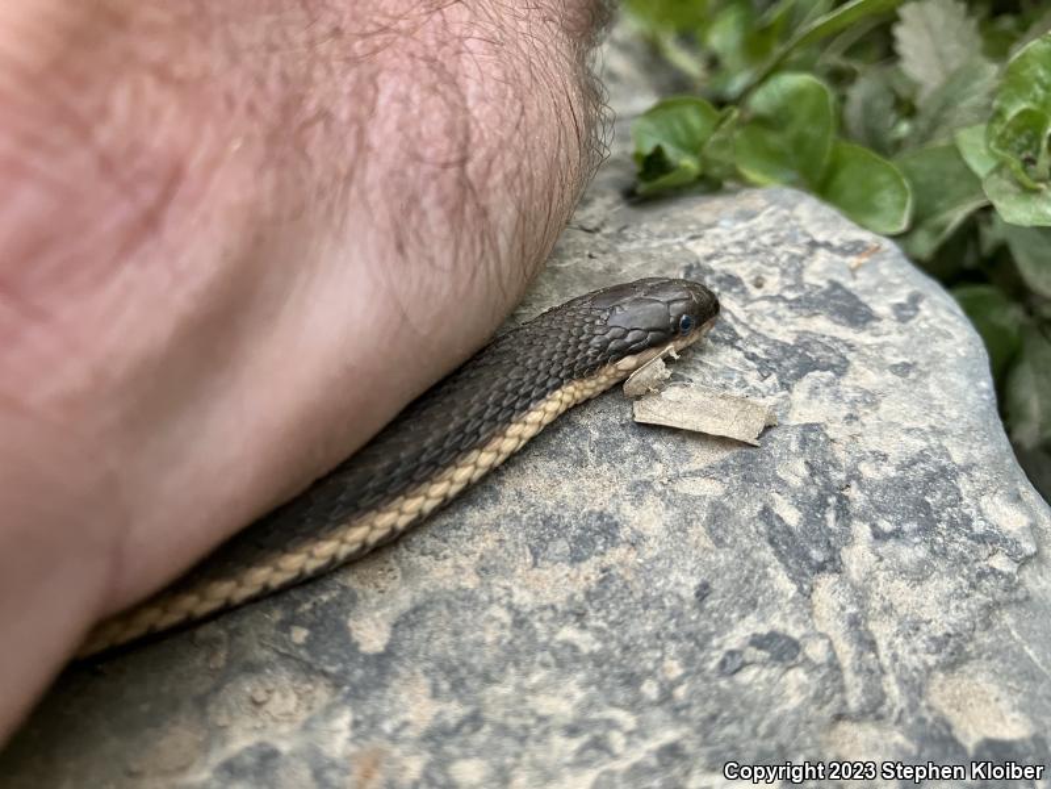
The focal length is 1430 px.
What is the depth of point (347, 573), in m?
0.193
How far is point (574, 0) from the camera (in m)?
0.240
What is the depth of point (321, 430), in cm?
18.6
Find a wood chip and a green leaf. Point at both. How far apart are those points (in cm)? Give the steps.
Wood chip: at (706, 412), depth ≈ 21.3 cm
Green leaf: at (787, 132), depth ≈ 26.5 cm
Offset in the image plane ≈ 5.6 cm
Depth offset = 26.5 − 21.3 = 5.2 cm
Total distance = √(offset in the image plane² + depth offset²) = √(5.6² + 5.2²) = 7.6 cm
